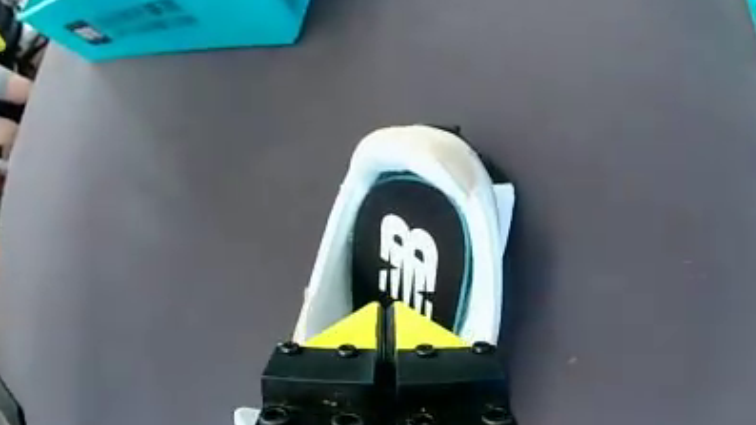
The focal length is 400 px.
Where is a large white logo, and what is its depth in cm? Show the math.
Position in the image: (408, 250)
Edges: (391, 265), (437, 266)
Apparent size = sqrt((437 - 391)**2 + (266 - 265)**2) = 46 px
Physical size ~ 2.2 cm
Distance from the camera = focal length * physical size / apparent size = 400 * 2.2 / 46 = 19.1 cm
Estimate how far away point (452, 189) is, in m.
0.16
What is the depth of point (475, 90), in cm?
27.9
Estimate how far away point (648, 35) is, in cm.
25.2
